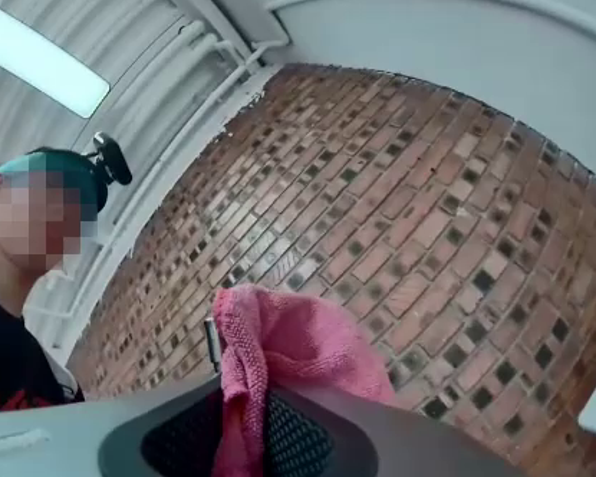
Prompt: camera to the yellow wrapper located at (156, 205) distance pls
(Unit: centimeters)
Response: No yellow wrapper in this image.

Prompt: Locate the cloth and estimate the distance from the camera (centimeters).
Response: (286, 348), 10.5 centimeters

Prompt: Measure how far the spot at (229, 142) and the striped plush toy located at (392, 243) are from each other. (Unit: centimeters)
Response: Not in this picture.

